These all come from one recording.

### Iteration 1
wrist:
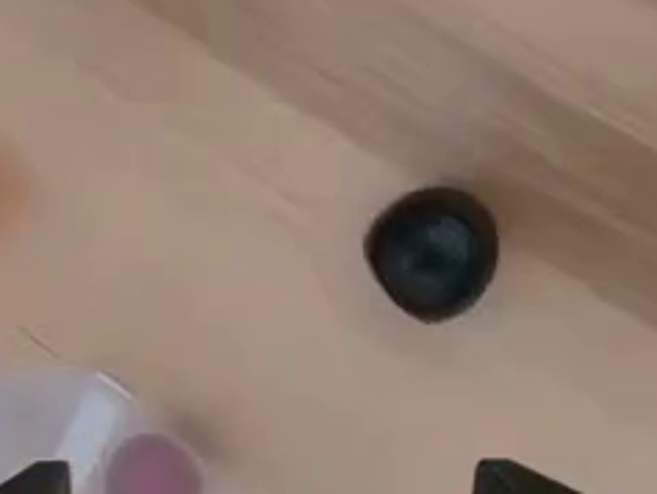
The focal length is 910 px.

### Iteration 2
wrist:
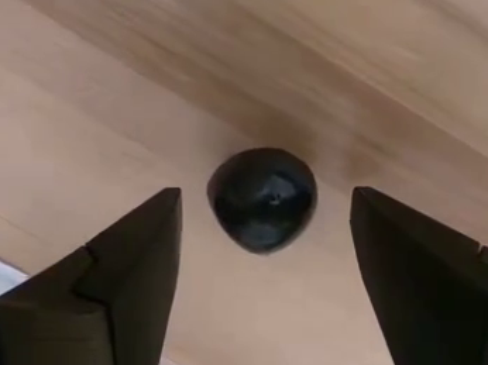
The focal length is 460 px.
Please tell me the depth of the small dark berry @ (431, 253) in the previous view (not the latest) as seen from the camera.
17.5 cm
